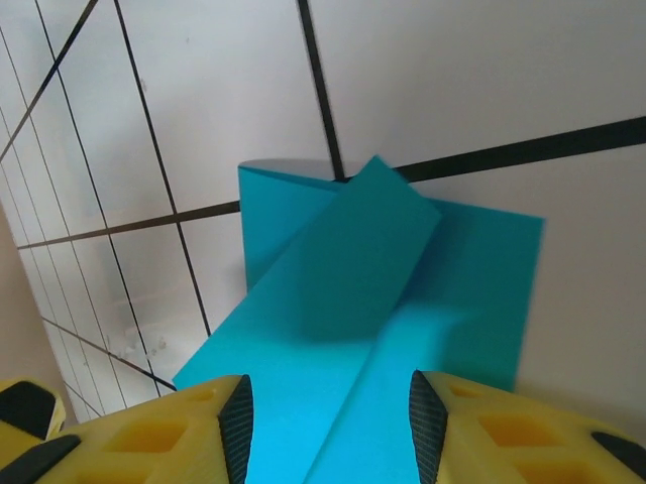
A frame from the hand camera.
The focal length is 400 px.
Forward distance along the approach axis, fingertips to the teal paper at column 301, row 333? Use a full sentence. Measured along the approach axis, the fingertips are short of the teal paper at column 301, row 333 by 13 millimeters.
